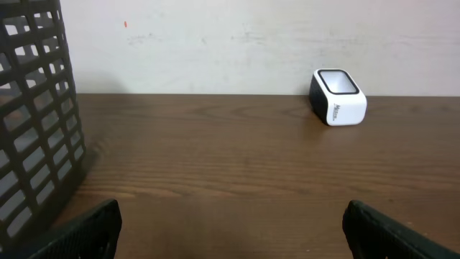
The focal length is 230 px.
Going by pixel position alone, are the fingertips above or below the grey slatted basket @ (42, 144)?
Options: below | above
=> below
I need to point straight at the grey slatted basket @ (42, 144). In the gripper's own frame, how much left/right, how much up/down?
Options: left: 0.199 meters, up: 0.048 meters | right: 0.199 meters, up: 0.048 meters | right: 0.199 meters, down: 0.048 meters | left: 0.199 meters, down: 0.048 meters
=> left: 0.199 meters, down: 0.048 meters
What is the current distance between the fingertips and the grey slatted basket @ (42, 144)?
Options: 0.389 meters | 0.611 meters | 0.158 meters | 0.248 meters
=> 0.248 meters
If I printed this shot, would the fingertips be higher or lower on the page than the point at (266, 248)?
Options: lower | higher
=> higher
